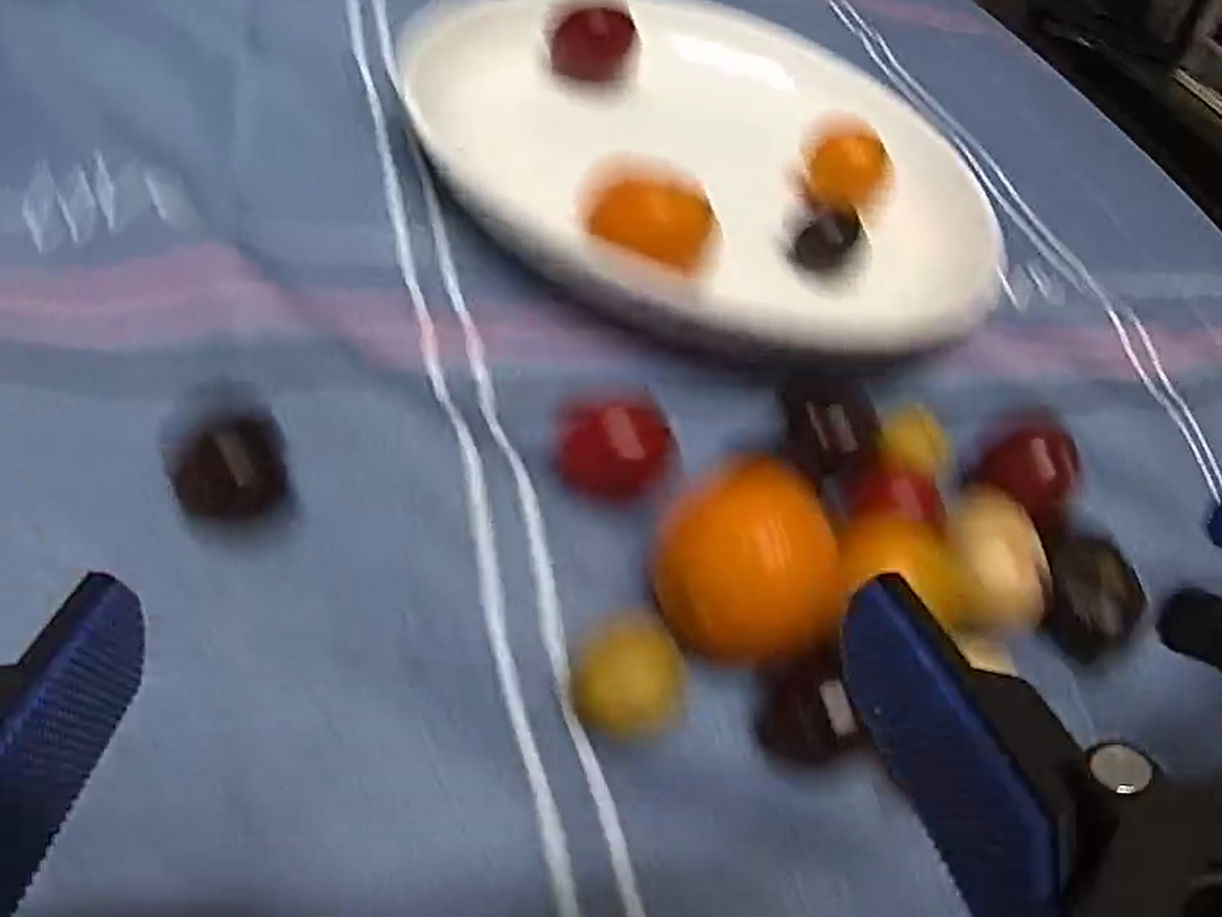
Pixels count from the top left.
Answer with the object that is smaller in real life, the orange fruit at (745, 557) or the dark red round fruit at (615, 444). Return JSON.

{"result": "dark red round fruit"}

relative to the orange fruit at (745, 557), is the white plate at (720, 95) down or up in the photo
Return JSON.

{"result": "up"}

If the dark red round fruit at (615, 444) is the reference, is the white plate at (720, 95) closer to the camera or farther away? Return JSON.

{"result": "farther"}

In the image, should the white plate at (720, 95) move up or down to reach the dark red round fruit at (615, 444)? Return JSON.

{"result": "down"}

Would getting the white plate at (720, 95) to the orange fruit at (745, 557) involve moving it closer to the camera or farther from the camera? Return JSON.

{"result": "closer"}

